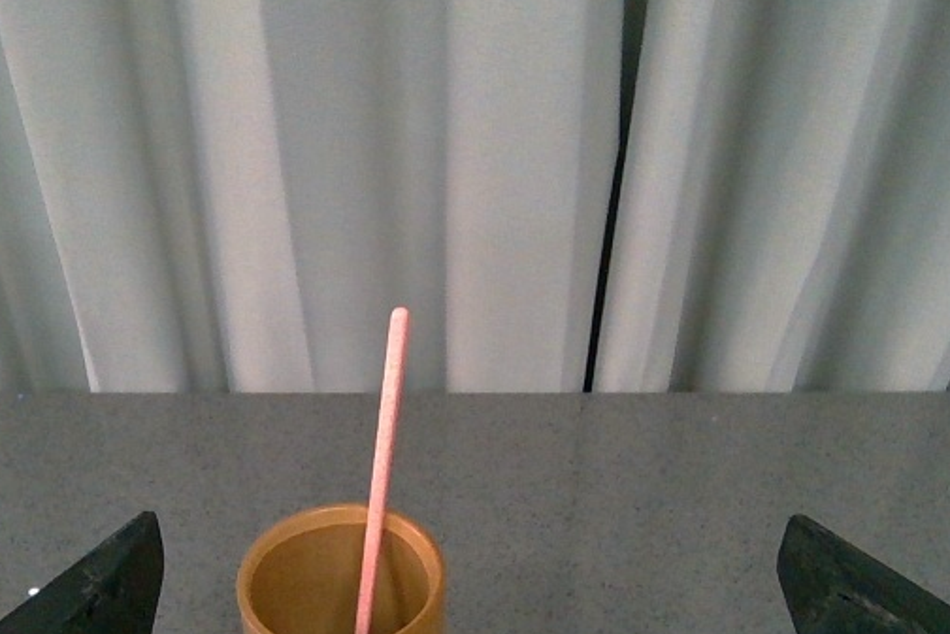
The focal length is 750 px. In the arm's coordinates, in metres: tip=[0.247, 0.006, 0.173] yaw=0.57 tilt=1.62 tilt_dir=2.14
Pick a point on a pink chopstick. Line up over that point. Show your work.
Pink chopstick: pixel (400, 319)
Going straight down, the gripper lands: below the image
Error right in the image ≈ -0.007 m
Error up in the image ≈ 0.204 m
Image right, in the arm's axes = (cos(yaw), sin(yaw)) = (cos(0.57), sin(0.57)) = (0.842, 0.540)
Image up, in the arm's axes = (-sin(yaw), cos(yaw)) = (-0.540, 0.842)
Move = error right * image right + error up * image up = -0.007 * (0.842, 0.540) + 0.204 * (-0.540, 0.842) = (-0.116, 0.168) m
New position = tip + move = (0.247, 0.006) + (-0.116, 0.168) = (0.131, 0.174) m
Length of the move = sqrt((-0.116)^2 + 0.168^2) = 0.204 m
Lined up already (within 0.02 m)? 0.204 >= 0.02, so no
